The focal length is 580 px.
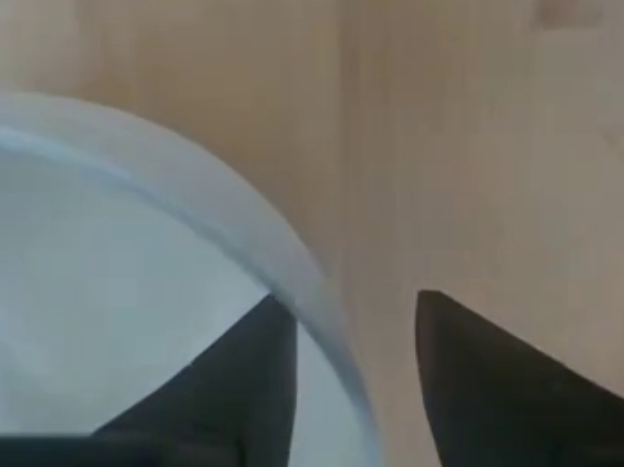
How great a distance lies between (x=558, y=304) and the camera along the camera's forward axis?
0.579 ft

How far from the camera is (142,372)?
0.536 feet

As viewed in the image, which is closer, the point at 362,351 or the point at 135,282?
the point at 135,282

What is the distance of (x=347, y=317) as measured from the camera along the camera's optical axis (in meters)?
0.18

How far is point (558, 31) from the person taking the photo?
138 millimetres

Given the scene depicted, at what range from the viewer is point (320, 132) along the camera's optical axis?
152 millimetres

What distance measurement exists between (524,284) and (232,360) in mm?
123

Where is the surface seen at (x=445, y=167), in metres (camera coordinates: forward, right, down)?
(0.156, 0.036, -0.018)

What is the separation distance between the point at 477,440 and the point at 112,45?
12.2 centimetres

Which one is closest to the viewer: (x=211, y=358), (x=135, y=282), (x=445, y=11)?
(x=211, y=358)

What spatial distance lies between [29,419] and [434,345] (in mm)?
125

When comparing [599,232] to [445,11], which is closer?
[445,11]

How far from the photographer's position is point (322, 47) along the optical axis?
0.14m

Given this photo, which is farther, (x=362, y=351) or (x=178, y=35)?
(x=362, y=351)

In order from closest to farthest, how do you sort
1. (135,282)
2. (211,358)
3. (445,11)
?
1. (211,358)
2. (445,11)
3. (135,282)

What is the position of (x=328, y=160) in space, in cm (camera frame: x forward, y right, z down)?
(15.6, 0.4, -2.0)

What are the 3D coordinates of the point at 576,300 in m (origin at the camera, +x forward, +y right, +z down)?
(0.176, 0.080, 0.020)

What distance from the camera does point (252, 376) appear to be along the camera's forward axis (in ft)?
0.23

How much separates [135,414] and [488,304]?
136 mm

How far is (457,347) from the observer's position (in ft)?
0.27

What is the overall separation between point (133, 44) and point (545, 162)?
0.11 meters

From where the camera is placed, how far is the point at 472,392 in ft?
0.26

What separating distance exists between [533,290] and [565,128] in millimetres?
50
